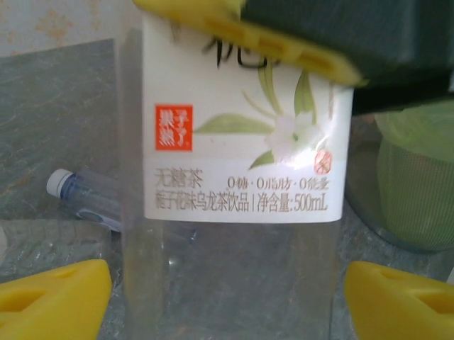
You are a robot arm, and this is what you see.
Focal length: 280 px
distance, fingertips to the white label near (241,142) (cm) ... 4.7
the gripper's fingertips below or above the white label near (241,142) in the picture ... below
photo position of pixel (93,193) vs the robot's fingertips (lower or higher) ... higher
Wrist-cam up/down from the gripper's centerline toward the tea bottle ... up
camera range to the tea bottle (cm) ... 7.3
